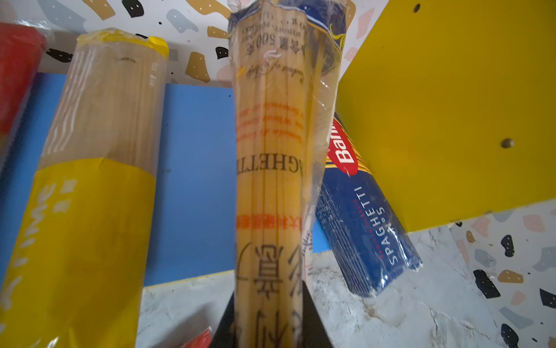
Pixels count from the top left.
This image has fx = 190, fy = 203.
The yellow-ended bag near 99,157 lies at roughly 14.7 cm from the camera.
Measured from the camera, the farther of point 401,143 and point 429,291 is point 429,291.
The actual distance between the yellow-ended bag near 99,157 and point 401,143 is close to 25.8 cm.
Along the camera's viewing axis, point 197,251 is 16.7 cm out.
